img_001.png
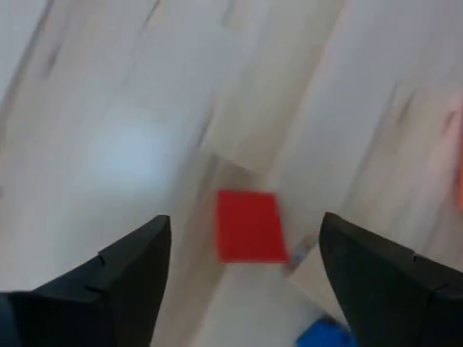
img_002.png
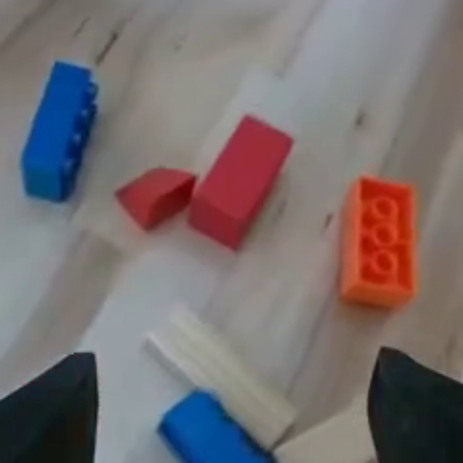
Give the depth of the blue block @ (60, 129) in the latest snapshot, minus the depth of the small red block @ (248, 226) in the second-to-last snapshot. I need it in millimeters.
155 millimetres
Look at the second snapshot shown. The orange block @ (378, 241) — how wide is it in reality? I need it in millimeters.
roughly 37 millimetres
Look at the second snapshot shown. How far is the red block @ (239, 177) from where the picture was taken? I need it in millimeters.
roughly 314 millimetres
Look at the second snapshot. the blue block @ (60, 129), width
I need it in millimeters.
roughly 27 millimetres
